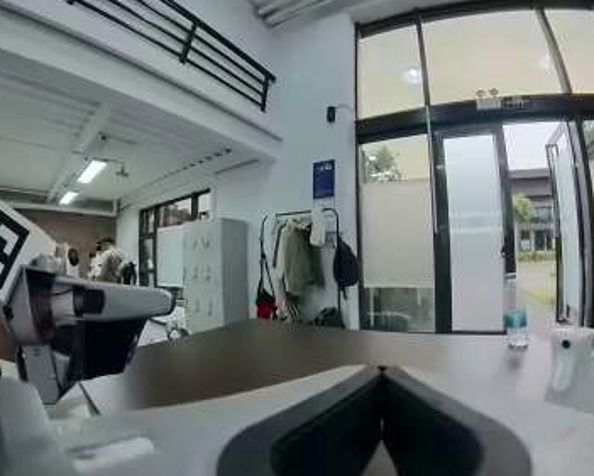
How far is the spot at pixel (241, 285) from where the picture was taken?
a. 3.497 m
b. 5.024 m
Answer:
a
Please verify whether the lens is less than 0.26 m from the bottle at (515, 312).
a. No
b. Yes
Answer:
a
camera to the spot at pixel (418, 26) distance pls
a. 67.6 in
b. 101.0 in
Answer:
b
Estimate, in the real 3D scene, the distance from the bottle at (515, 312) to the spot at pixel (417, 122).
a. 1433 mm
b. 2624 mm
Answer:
b
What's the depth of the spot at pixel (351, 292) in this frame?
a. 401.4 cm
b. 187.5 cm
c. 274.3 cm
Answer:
c
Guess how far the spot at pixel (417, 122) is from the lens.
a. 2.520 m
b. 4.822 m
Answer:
a
